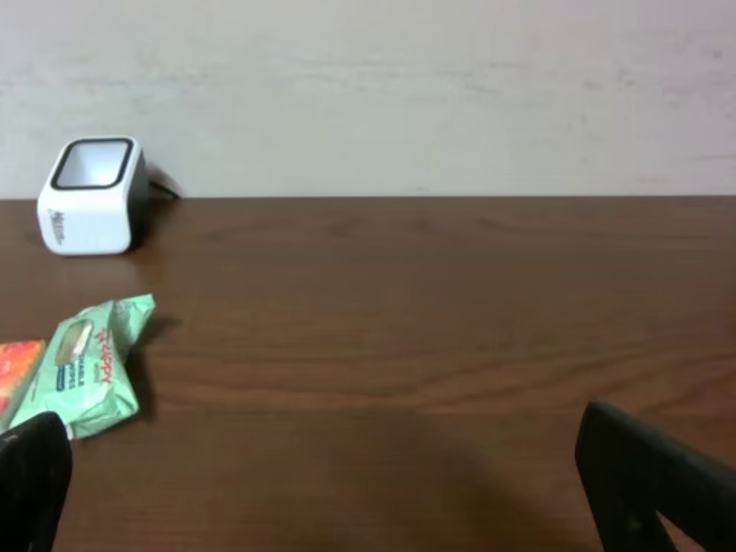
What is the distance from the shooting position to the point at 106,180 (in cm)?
47.1

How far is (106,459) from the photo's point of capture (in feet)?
0.888

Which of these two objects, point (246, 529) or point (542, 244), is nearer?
point (246, 529)

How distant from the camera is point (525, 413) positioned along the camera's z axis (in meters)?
0.316

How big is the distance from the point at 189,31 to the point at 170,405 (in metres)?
0.392

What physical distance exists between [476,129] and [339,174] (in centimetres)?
16.1

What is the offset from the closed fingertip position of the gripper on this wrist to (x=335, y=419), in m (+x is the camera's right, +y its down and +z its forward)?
(-0.010, 0.053, 0.210)

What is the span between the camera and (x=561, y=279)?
451 mm

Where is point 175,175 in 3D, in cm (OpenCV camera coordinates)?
(-23.1, -12.0, 57.4)

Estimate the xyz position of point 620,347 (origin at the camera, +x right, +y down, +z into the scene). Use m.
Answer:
(0.178, 0.051, 0.374)

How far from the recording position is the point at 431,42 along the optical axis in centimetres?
52.3

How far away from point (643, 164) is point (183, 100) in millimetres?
531

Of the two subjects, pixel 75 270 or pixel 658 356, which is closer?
pixel 658 356

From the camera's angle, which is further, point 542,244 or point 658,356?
point 542,244

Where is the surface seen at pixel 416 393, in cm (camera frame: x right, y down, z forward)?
(3.0, 7.5, 32.6)

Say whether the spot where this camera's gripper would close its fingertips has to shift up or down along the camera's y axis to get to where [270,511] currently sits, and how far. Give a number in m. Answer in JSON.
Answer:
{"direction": "down", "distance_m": 0.086}

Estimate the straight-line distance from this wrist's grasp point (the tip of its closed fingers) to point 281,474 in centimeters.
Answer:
19.4

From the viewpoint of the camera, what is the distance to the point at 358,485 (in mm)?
265

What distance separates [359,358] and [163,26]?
403mm

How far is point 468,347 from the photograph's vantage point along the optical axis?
0.368m

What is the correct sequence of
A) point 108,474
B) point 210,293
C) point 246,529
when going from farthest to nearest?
point 210,293, point 108,474, point 246,529

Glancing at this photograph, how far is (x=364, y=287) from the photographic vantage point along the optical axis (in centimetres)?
43.3

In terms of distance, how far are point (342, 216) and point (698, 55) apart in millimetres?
405

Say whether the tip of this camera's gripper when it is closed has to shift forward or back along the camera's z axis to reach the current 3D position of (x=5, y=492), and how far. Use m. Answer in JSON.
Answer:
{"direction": "back", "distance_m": 0.026}

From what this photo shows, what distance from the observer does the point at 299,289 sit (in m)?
0.428

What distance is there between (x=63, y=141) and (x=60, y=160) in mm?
94

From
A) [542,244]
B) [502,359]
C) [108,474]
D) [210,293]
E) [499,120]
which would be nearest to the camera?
[108,474]
